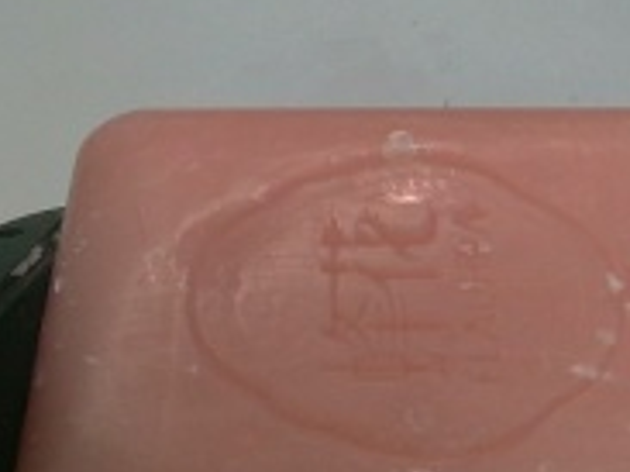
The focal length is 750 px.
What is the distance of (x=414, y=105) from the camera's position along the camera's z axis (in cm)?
17.1

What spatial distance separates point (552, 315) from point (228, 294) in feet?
0.10

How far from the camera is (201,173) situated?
0.259 ft

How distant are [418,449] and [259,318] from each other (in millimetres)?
19

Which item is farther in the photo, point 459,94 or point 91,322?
point 459,94

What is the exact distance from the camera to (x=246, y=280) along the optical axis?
7.4cm

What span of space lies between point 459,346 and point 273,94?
0.363 ft

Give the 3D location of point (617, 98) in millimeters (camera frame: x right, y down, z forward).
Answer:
(71, -32, 173)

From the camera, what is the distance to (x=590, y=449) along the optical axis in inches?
2.63

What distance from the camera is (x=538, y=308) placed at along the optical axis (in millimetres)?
72

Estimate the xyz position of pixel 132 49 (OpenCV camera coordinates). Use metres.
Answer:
(-0.043, -0.044, 0.176)

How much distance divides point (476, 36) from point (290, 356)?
0.13 metres

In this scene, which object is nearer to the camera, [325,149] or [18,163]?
[325,149]

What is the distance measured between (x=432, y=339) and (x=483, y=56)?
0.12m

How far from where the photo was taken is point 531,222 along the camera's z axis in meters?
0.08

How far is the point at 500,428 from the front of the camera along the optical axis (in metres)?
0.07

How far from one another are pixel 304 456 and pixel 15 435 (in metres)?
0.03

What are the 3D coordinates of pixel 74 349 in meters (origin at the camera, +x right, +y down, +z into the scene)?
(-0.023, 0.011, 0.073)

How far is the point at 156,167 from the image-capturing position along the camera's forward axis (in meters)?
0.08

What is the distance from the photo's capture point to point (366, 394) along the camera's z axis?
69mm

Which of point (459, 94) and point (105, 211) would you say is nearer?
point (105, 211)
